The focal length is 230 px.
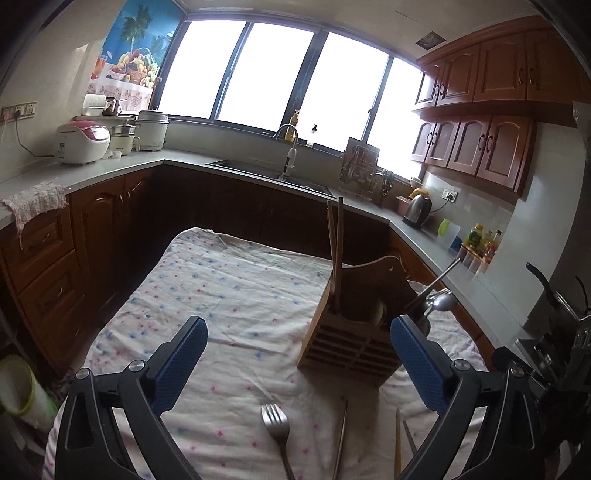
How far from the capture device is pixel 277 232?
1.293 metres

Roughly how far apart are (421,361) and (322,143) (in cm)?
190.0

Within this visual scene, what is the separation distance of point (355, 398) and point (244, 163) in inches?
66.85

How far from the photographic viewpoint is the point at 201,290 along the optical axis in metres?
0.405

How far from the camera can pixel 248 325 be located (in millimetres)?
370

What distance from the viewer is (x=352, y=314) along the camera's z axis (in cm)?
31.7

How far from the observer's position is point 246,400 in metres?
0.246

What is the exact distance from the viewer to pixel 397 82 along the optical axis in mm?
1459

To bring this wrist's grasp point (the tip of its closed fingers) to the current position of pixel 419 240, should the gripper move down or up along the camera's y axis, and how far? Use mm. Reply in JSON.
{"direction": "up", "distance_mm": 113}

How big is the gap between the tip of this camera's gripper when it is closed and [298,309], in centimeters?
32.3

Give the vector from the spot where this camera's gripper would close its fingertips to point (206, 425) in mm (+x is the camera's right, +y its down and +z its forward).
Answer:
(-107, 165, 65)

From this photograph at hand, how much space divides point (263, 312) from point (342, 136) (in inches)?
67.71

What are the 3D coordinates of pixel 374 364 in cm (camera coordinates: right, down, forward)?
(11.3, 16.2, 29.6)

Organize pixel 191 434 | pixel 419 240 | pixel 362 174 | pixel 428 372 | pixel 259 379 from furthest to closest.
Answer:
pixel 362 174, pixel 419 240, pixel 259 379, pixel 191 434, pixel 428 372

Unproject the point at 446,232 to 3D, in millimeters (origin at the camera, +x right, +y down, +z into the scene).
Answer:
(985, -142, 1288)

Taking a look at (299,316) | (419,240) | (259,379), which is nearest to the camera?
(259,379)

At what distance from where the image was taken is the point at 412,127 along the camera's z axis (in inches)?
65.18

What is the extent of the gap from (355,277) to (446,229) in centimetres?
134.1

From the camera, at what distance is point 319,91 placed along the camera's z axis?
59.55 inches

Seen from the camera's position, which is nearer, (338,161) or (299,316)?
(299,316)

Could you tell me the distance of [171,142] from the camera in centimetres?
153.5

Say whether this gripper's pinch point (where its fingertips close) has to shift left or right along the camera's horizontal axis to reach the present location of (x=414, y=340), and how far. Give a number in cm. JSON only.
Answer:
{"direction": "right", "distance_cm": 4.9}

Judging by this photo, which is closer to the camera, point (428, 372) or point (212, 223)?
point (428, 372)

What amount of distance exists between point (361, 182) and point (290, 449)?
69.50 inches

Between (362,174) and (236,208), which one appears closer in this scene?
(236,208)

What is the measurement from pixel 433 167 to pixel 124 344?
6.754 ft

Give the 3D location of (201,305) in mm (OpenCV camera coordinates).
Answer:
(-168, 90, 370)
